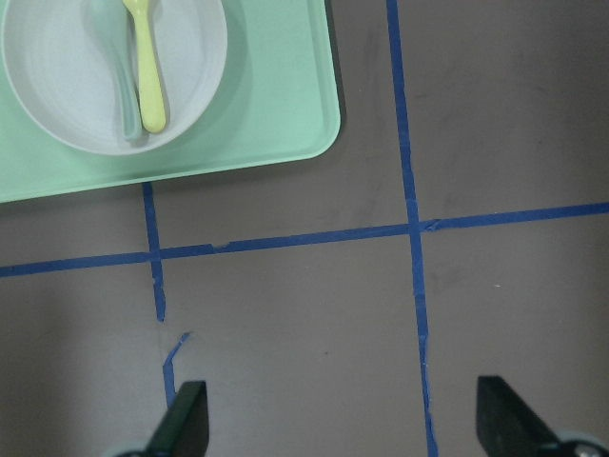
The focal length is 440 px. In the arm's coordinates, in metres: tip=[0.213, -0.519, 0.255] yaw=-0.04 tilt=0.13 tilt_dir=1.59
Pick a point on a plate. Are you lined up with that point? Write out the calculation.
Plate: at (58, 69)
Where the gripper would land: (324, 299)
Offset right in the image ≈ -0.240 m
Offset up in the image ≈ 0.221 m
Image right, in the arm's axes = (cos(yaw), sin(yaw)) = (cos(-0.04), sin(-0.04)) = (0.999, -0.040)
Image up, in the arm's axes = (-sin(yaw), cos(yaw)) = (0.040, 0.999)
Move = offset right · image right + offset up · image up = -0.240 · (0.999, -0.040) + 0.221 · (0.040, 0.999) = (-0.231, 0.230) m
Goal = tip + move = (0.213, -0.519) + (-0.231, 0.230) = (-0.018, -0.289) m
Length of the move = √((-0.231)² + 0.230²) = 0.326 m
Lined up (within 0.02 m)? 0.326 ≥ 0.02, so no
